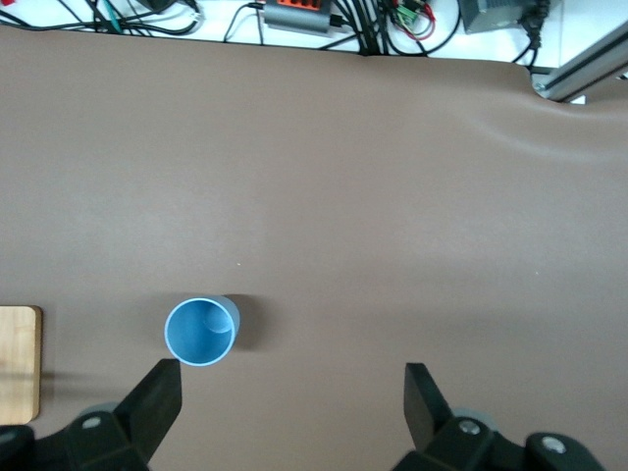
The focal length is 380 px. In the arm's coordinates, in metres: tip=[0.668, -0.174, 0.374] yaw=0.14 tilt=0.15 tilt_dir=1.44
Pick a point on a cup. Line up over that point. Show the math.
Cup: at (201, 328)
Where the gripper would land: (300, 299)
Gap right in the image ≈ -0.135 m
Gap up in the image ≈ -0.036 m
Image right, in the arm's axes = (cos(yaw), sin(yaw)) = (cos(0.14), sin(0.14)) = (0.990, 0.140)
Image up, in the arm's axes = (-sin(yaw), cos(yaw)) = (-0.140, 0.990)
Move = gap right × image right + gap up × image up = -0.135 × (0.990, 0.140) + (-0.036) × (-0.140, 0.990) = (-0.129, -0.055) m
New position = tip + move = (0.668, -0.174) + (-0.129, -0.055) = (0.539, -0.229) m
Distance to move = √((-0.129)² + (-0.055)²) = 0.140 m
Already lined up (within 0.02 m)? 0.140 ≥ 0.02, so no
